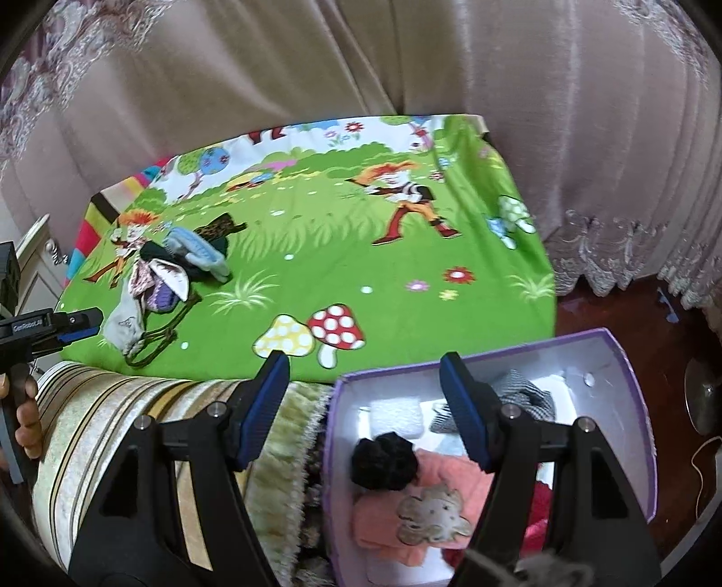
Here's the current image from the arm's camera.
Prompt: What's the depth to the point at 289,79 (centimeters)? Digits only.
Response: 50.8

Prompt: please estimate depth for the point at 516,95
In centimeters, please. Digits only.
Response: 45.1

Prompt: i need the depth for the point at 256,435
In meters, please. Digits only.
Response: 0.076

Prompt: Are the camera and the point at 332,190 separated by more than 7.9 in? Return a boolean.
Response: true

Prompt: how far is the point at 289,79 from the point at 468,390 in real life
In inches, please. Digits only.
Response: 27.4

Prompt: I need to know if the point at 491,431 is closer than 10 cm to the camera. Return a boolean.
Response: true

